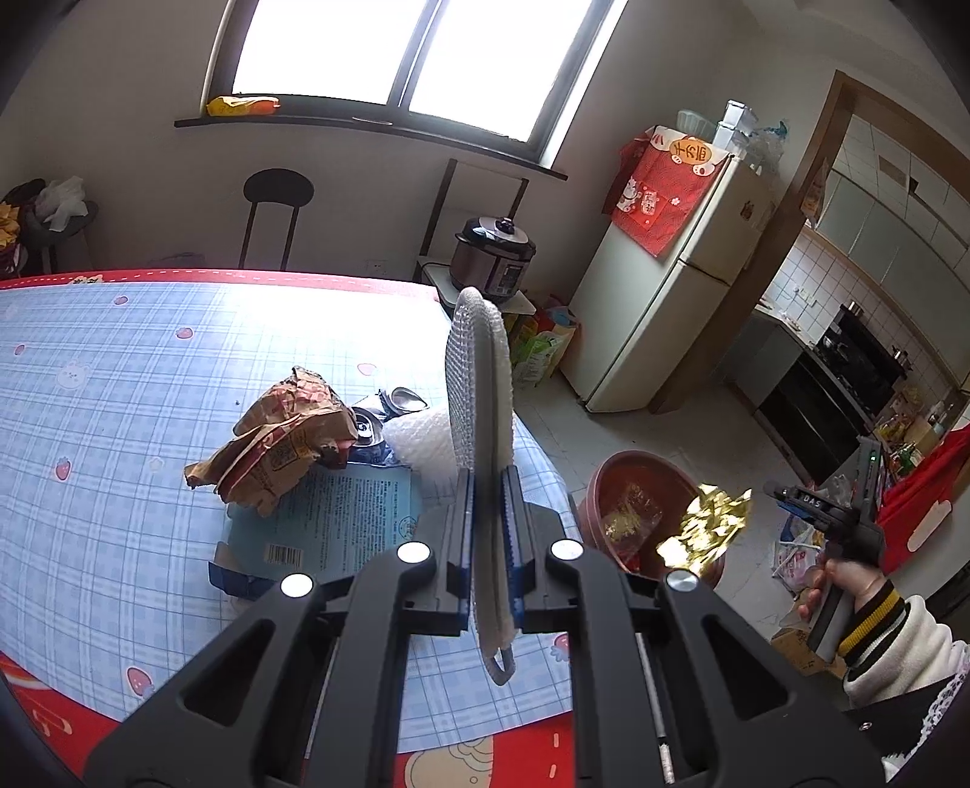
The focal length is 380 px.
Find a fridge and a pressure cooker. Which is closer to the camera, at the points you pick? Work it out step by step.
Fridge: pixel (641, 307), depth ≈ 146.1 cm
Pressure cooker: pixel (493, 253), depth ≈ 119.7 cm
Compare the depths: 119.7 < 146.1
Closer: pressure cooker
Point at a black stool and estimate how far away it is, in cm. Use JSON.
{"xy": [284, 187], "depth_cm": 89.8}
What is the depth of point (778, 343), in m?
2.389
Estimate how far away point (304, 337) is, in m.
0.455
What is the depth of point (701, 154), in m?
1.079
